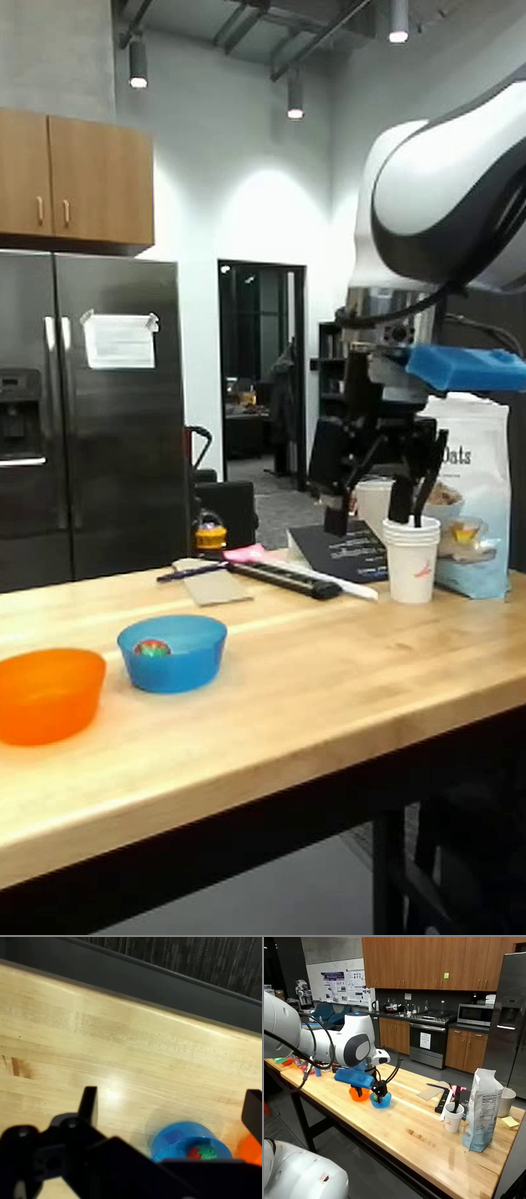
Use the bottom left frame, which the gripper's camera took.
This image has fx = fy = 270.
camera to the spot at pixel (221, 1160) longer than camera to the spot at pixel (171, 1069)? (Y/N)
N
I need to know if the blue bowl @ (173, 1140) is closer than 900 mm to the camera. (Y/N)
Y
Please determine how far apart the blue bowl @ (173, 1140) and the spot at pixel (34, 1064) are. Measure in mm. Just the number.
210
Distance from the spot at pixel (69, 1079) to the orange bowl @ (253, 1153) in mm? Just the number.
293
